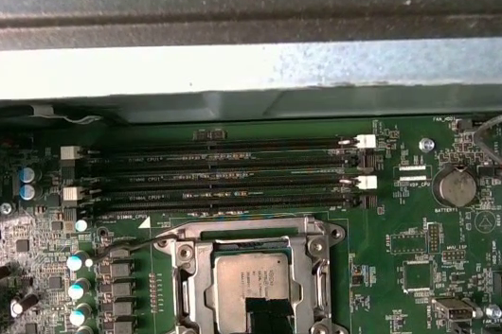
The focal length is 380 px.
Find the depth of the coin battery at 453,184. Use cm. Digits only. 20.0
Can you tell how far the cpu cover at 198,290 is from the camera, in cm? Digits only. 19.5
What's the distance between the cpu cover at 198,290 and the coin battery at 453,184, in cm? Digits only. 14.8
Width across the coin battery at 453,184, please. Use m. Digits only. 0.024
